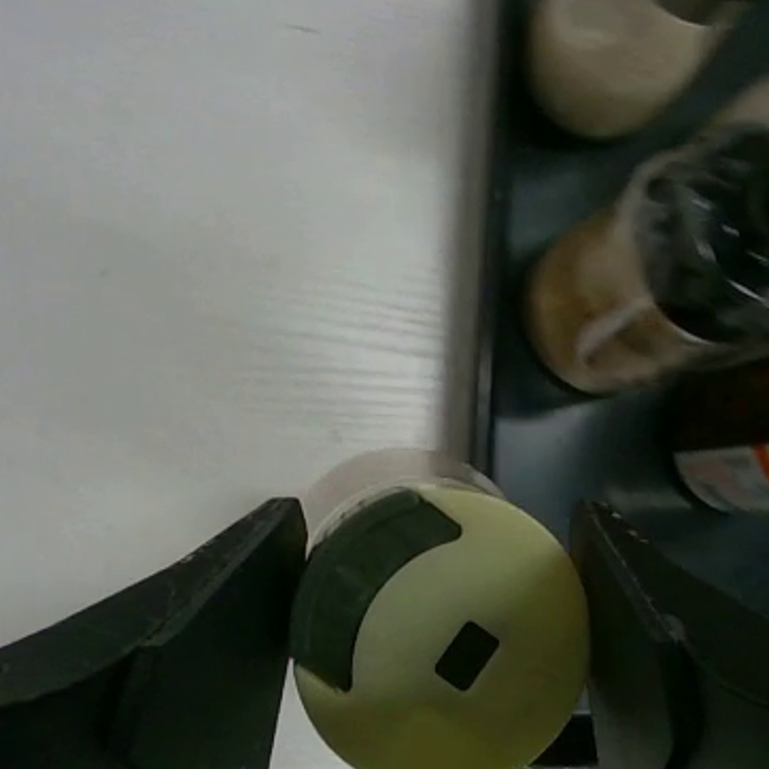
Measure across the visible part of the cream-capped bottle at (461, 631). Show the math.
Physical size ~ 4.5 cm
Edge pixels: (295, 604), (586, 652)
Size in the image = sqrt((586 - 295)**2 + (652 - 604)**2) = 295 px
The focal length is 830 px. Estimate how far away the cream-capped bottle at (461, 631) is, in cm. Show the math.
Depth = focal length * physical size / size in the image = 830 * 4.5 / 295 = 12.7 cm
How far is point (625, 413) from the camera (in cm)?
32.3
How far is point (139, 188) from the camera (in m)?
0.279
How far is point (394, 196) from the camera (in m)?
0.304
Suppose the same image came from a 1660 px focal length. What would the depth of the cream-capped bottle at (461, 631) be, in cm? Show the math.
Depth = focal length * physical size / size in the image = 1660 * 4.5 / 295 = 25.3 cm
